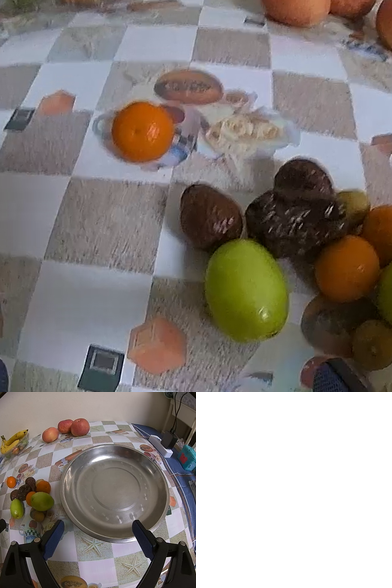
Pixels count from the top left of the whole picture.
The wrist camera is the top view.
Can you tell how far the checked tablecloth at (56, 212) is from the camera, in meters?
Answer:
0.227 m
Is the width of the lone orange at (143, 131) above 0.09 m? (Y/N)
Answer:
N
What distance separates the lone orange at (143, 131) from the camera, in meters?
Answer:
0.213 m
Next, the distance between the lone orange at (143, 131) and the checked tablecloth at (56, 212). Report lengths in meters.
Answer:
0.074 m
